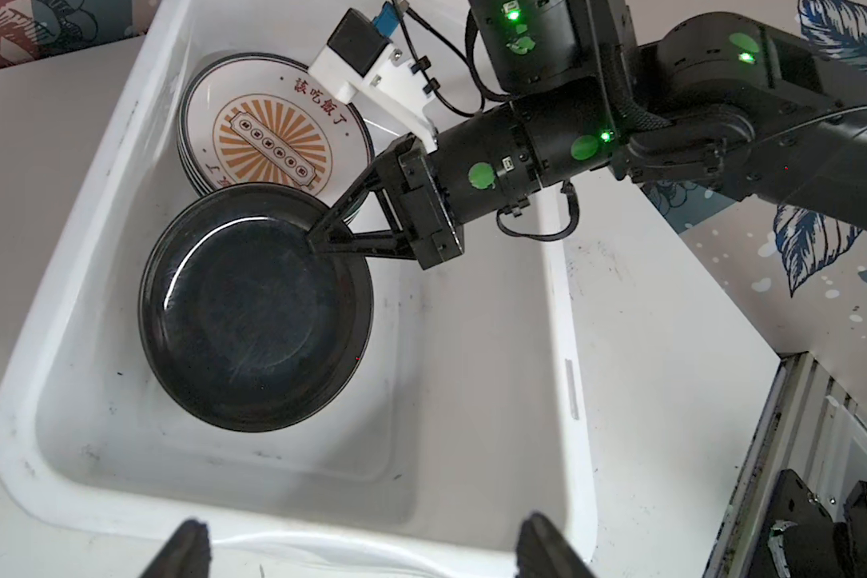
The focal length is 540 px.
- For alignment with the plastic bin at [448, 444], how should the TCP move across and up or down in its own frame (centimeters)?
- Right: 7.2 cm, down: 24.3 cm.
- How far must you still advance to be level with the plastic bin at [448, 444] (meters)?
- Approximately 0.248 m.
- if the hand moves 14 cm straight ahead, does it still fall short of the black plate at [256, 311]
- Yes.
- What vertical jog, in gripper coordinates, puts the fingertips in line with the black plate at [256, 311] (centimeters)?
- Down: 12.0 cm.
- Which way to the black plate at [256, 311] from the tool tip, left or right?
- Left.
